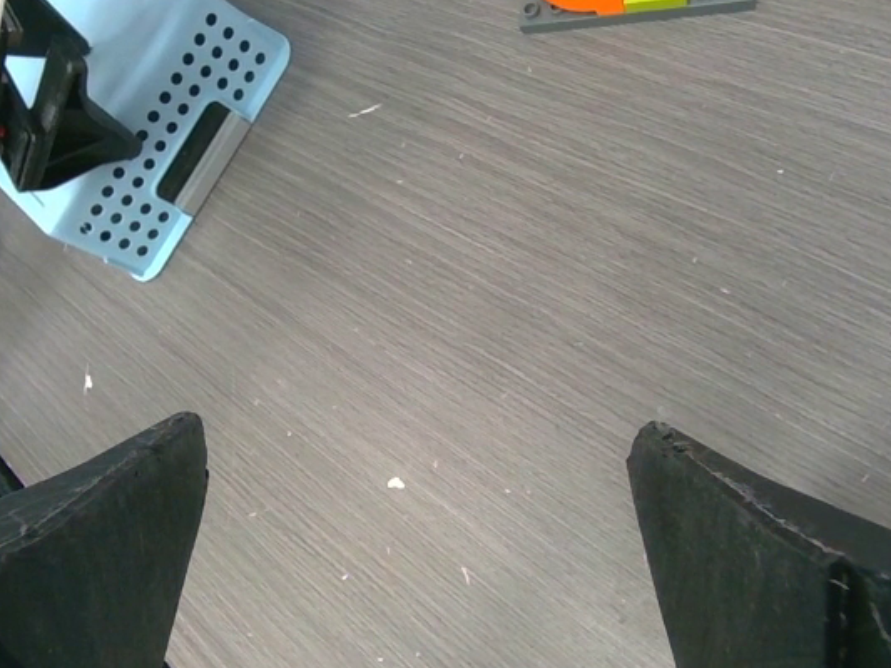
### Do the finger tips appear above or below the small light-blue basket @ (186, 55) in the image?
below

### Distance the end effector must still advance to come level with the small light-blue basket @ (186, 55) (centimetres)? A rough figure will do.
37 cm

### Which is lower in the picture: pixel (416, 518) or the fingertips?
pixel (416, 518)

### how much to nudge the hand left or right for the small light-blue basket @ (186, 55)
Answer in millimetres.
155 mm to the left

